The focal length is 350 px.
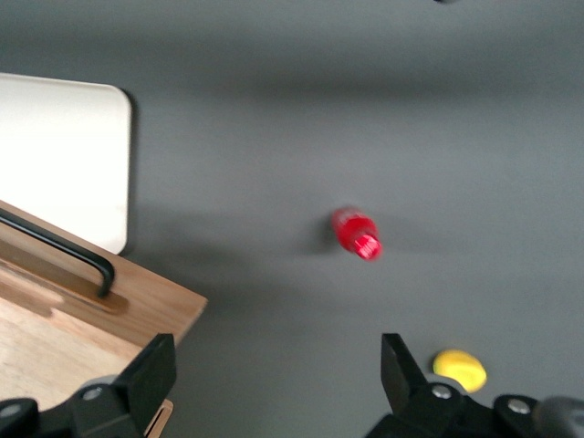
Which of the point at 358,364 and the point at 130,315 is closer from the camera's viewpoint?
the point at 130,315

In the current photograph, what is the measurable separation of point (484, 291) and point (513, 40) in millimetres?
403

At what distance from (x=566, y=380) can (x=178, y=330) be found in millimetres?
684

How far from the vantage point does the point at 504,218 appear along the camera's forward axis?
0.576m

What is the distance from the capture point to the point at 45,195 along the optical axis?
1.851 ft

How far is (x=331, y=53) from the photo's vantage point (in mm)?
537

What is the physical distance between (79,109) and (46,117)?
2.15 inches

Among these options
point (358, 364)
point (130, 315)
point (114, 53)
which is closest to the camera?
point (130, 315)

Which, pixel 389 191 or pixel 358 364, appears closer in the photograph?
pixel 389 191

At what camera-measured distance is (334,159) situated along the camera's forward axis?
22.08 inches

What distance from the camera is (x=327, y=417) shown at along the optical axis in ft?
2.071

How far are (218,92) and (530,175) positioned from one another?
1.697 ft

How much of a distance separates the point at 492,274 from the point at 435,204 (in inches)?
6.19

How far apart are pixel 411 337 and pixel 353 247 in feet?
0.973

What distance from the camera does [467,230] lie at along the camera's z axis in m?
0.579

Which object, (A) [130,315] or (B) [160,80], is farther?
(B) [160,80]

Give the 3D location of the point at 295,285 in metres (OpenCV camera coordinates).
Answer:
(-0.002, 0.111, 0.592)

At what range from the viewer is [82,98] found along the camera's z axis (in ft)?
1.786

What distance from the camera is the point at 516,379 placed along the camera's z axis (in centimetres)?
62.1

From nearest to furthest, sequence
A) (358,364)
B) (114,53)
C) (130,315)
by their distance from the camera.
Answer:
(130,315) → (114,53) → (358,364)

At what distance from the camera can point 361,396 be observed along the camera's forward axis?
0.625 metres

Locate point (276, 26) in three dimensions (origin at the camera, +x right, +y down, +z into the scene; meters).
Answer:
(-0.029, -0.294, 0.531)

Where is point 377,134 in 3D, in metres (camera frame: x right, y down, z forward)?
(0.128, -0.134, 0.555)
